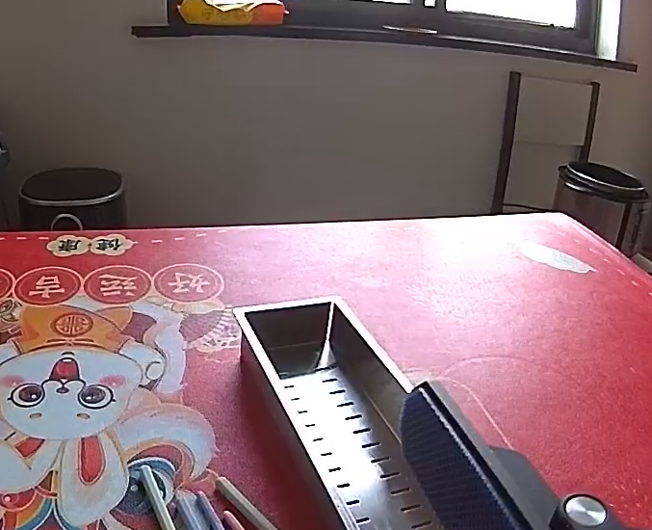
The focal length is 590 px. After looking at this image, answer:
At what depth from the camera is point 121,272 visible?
1.968ft

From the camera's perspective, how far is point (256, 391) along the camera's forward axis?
456mm

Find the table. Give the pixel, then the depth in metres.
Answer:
[641, 348], 0.565 metres

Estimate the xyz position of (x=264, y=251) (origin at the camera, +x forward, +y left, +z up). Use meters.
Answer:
(0.689, 0.072, 0.016)

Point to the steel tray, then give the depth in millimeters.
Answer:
(352, 444), 414 millimeters

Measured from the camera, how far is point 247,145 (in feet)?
4.67

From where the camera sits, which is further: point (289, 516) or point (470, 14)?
point (470, 14)

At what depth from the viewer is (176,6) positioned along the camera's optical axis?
126.1 centimetres

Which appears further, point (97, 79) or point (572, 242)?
point (97, 79)

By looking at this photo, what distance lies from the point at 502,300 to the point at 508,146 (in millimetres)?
1149

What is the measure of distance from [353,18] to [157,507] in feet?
4.55

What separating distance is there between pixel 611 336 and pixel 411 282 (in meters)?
0.23

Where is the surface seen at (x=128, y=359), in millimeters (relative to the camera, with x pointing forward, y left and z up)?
(470, 161, -81)

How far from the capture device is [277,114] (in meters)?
1.41

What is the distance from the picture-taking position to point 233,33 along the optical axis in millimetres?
1292

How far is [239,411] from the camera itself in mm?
433

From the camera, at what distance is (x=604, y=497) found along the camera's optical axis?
1.244ft

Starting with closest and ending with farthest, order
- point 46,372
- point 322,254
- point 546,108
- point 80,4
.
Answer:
point 46,372 → point 322,254 → point 80,4 → point 546,108

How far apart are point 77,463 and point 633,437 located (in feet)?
1.42
